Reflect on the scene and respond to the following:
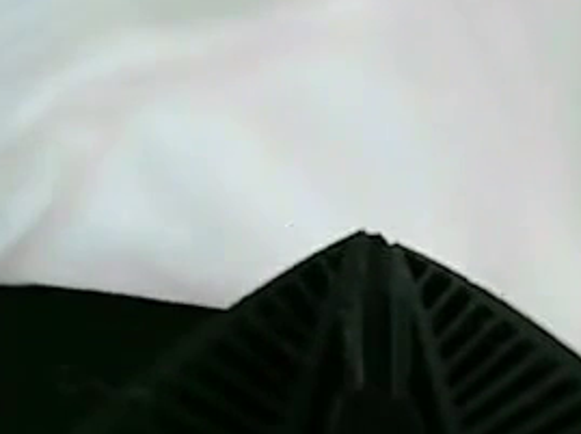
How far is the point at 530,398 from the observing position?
97 millimetres

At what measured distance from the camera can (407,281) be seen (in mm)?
116

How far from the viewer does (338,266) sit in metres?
0.12

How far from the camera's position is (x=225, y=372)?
104mm

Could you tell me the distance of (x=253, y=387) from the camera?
102 mm

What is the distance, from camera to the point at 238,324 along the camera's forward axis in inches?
4.39
